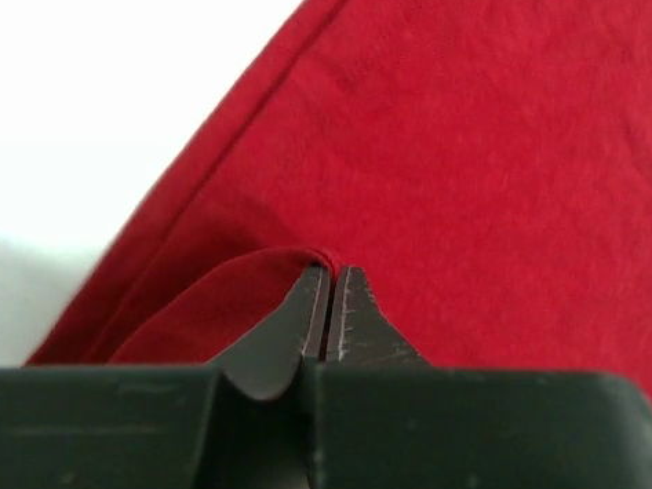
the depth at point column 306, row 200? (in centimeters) Estimated at 19.0 centimeters.
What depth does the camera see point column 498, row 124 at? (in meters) It's roughly 0.226 meters from the lens.
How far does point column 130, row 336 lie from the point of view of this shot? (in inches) 6.7 inches, roughly.
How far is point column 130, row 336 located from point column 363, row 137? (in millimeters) That's roughly 102 millimeters.
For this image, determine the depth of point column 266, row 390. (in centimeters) Looks like 6.8 centimeters.
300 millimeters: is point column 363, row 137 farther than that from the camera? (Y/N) N
